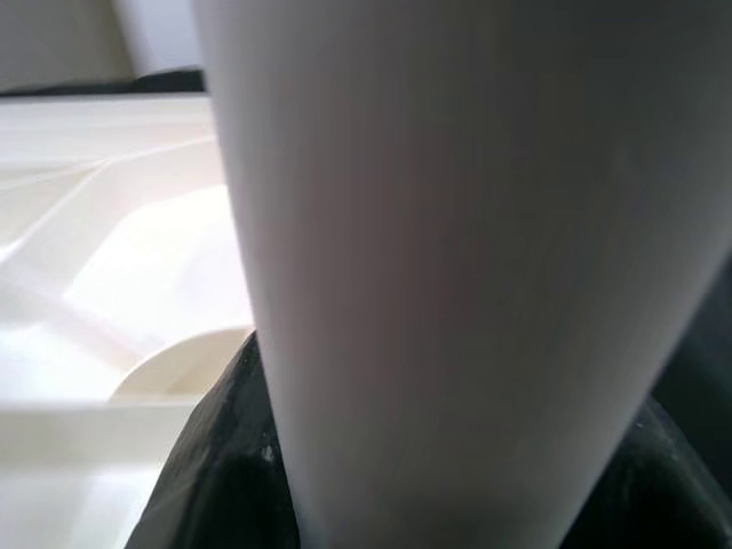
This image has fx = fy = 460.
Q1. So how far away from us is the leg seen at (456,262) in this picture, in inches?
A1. 1.9 inches

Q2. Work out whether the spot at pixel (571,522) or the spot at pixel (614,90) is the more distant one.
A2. the spot at pixel (571,522)

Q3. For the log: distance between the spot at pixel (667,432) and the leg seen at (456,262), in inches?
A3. 1.6 inches

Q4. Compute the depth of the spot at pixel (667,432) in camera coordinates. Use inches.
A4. 2.4 inches

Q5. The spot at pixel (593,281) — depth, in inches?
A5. 1.9 inches

